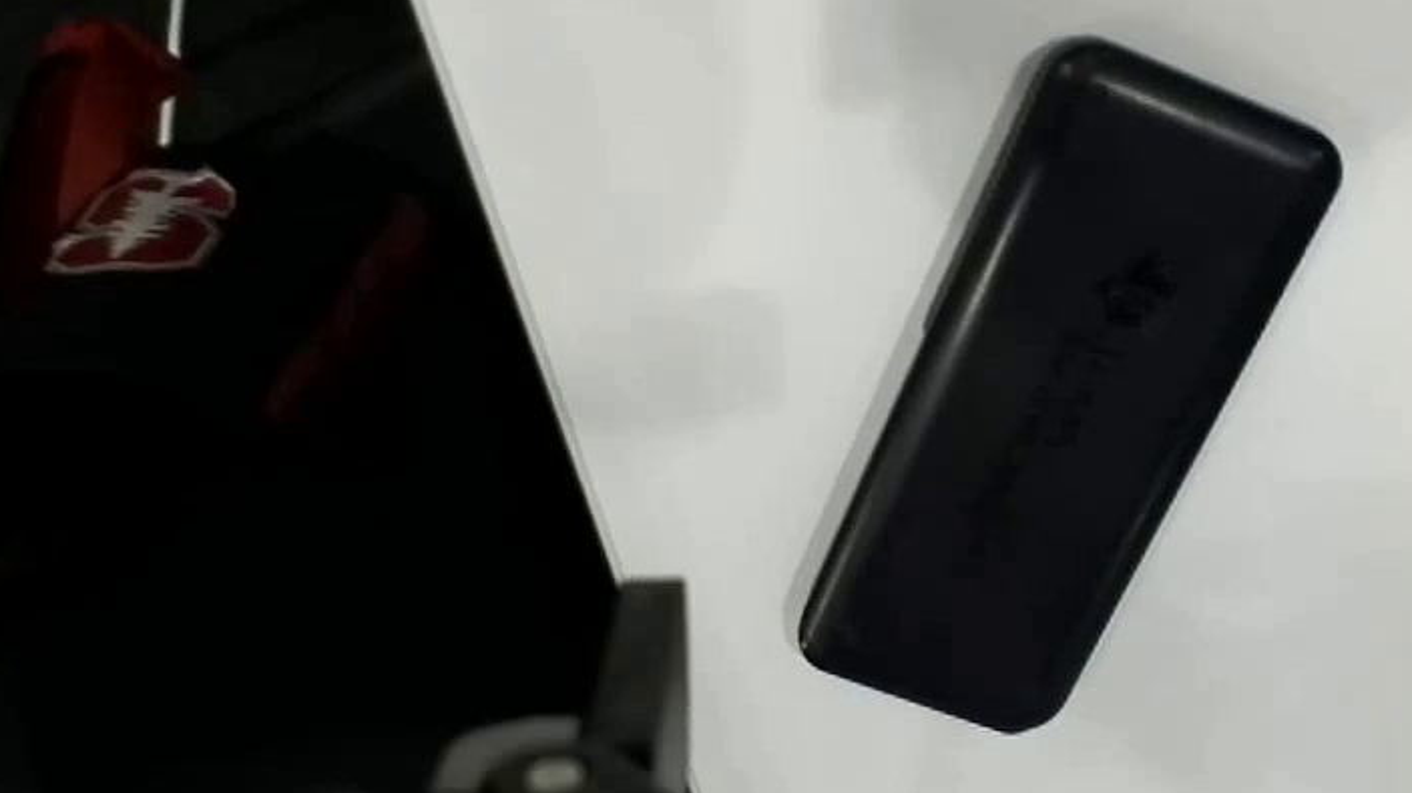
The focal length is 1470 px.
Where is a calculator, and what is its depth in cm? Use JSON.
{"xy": [993, 567], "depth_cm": 42.1}
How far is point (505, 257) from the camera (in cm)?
39.9
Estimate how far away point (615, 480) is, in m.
0.425
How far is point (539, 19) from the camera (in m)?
0.377
